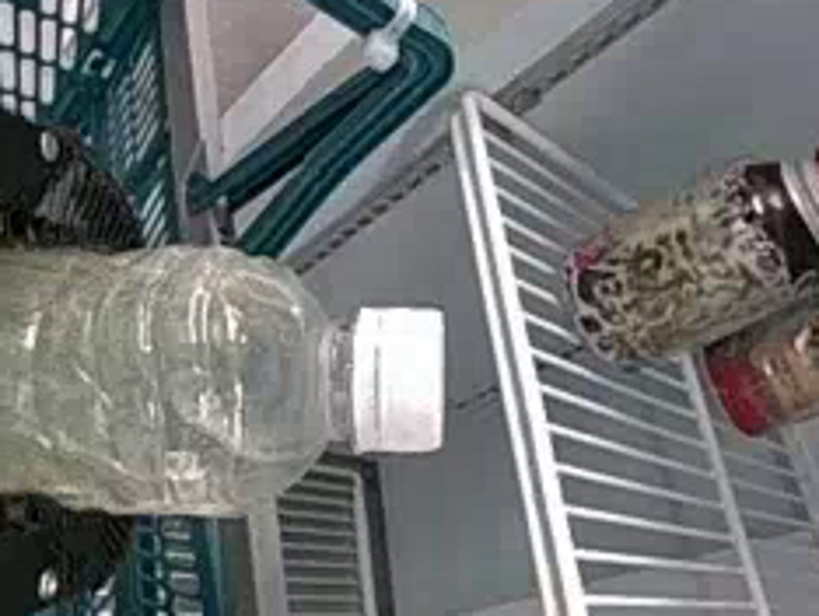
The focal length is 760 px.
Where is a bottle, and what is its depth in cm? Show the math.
Location: (131, 383)
Edges: (96, 505), (98, 257)
Size in pixels = √((98 − 96)² + (505 − 257)²) = 248 px
Actual size ≈ 5.1 cm
Distance = focal length × actual size ÷ size in pixels = 760 × 5.1 ÷ 248 = 15.6 cm
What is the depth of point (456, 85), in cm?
38.2
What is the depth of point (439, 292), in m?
0.549
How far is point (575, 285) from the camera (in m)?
0.341
